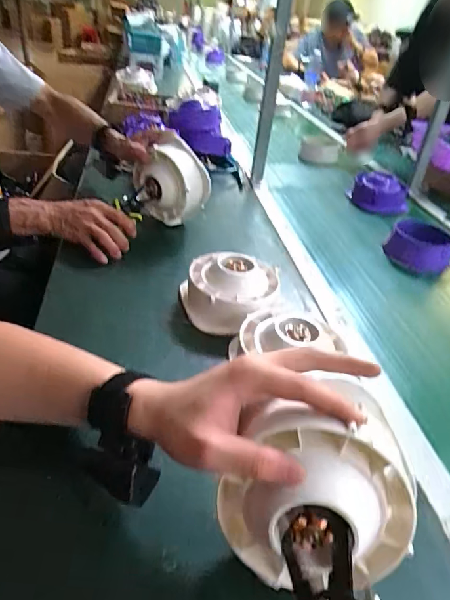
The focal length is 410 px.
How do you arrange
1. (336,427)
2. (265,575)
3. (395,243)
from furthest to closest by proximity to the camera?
(395,243) > (265,575) > (336,427)

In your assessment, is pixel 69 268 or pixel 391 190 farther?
pixel 391 190

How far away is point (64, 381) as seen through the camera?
0.348m

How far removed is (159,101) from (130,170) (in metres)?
0.497

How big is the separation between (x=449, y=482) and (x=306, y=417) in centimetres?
25.8

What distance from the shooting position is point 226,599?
32.4cm

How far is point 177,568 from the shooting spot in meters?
0.332

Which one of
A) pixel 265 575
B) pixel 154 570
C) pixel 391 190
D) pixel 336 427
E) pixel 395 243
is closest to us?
pixel 336 427

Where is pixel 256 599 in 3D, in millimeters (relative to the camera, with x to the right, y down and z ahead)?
(24, 228, 321)

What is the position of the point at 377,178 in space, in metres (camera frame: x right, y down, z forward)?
(0.391, -0.313, 1.056)

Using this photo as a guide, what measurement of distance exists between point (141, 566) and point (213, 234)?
0.621 meters

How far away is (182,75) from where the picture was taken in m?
2.256

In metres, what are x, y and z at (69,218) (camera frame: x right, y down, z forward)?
(-0.249, -0.131, 0.662)

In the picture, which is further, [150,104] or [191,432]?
[150,104]

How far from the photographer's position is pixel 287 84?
2.150 meters

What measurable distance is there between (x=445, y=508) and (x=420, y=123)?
112.6 centimetres

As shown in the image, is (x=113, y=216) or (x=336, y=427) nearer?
(x=336, y=427)

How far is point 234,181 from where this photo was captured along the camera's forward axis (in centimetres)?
103.6

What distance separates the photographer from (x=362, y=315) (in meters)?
0.664

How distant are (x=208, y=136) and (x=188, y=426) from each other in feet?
3.132

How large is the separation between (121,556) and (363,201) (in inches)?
39.02

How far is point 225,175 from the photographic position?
3.346 feet

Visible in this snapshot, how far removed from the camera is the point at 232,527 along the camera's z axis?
0.304 meters
